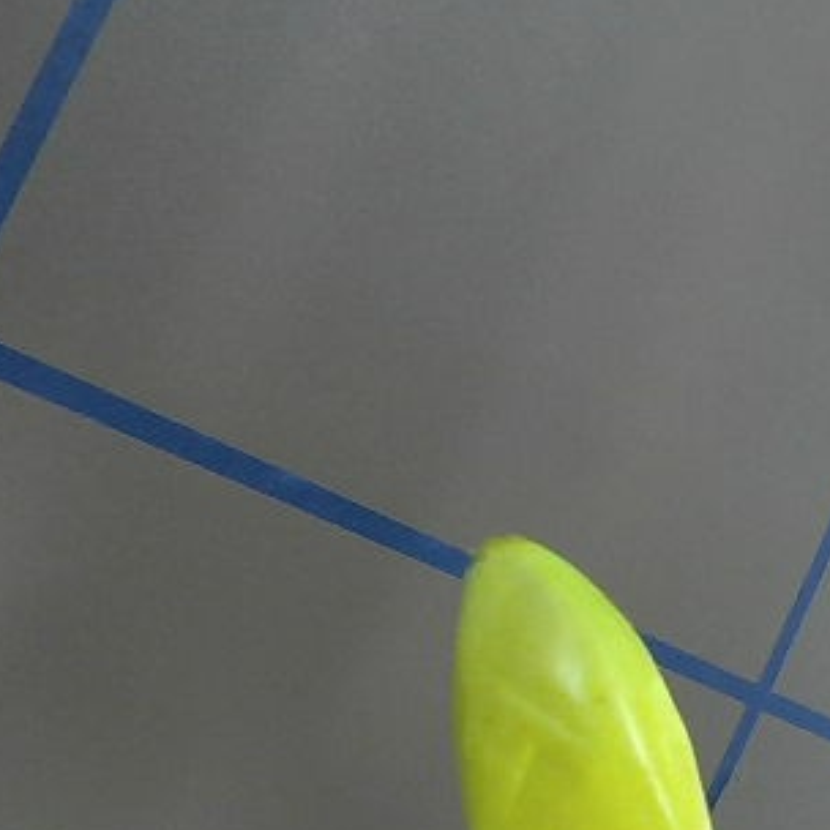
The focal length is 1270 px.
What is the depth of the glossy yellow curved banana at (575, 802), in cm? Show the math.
Actual size ≈ 3.2 cm
Endpoints: (470, 828), (698, 774)
Size in the image = √((698 − 470)² + (828 − 774)²) = 234 px
Distance = focal length × actual size ÷ size in the image = 1270 × 3.2 ÷ 234 = 17.4 cm
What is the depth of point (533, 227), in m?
0.474
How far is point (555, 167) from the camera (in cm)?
47.5
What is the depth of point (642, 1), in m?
0.482
